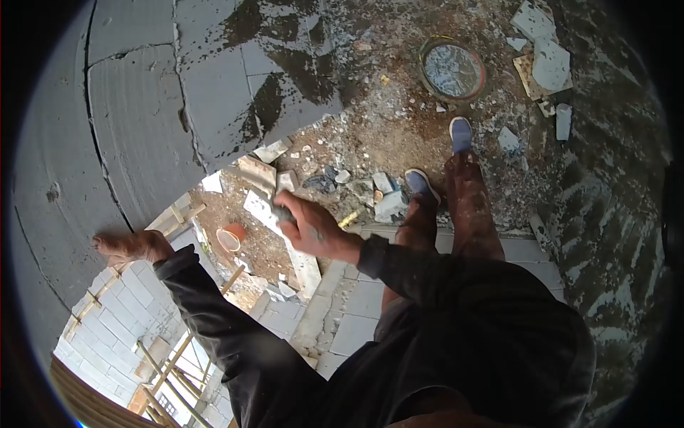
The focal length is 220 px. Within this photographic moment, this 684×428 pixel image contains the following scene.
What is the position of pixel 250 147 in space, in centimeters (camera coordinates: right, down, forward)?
(-23.9, -17.3, 49.5)

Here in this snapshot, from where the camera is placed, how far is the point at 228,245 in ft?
5.726

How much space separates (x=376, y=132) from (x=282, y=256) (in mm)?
1295

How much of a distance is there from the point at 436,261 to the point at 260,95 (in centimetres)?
57.3

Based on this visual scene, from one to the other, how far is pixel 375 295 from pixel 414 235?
1.170 ft

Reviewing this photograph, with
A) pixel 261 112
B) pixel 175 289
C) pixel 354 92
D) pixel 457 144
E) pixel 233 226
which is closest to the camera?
pixel 175 289

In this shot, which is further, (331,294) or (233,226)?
(233,226)

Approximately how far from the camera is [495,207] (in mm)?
1063

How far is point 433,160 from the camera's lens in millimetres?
1035

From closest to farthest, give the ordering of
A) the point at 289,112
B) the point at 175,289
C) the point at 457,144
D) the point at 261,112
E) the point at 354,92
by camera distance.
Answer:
the point at 175,289 → the point at 261,112 → the point at 289,112 → the point at 457,144 → the point at 354,92

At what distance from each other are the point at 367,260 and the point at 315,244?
0.294 feet

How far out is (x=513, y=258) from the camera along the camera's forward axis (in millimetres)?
945

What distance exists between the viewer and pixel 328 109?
2.891 feet

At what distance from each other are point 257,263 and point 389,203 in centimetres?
150.4

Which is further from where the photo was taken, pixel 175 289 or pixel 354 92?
pixel 354 92

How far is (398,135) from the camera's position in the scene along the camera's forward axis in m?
1.024

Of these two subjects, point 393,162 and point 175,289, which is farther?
point 393,162

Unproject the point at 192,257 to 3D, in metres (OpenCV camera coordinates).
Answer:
(-0.267, 0.073, 0.310)

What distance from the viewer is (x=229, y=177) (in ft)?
4.904

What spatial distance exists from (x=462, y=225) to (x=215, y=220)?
82.92 inches

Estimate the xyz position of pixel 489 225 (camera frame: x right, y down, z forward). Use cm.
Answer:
(40.0, 2.6, 51.5)

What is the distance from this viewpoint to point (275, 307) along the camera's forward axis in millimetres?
2192

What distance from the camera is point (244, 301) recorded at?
277.8 centimetres
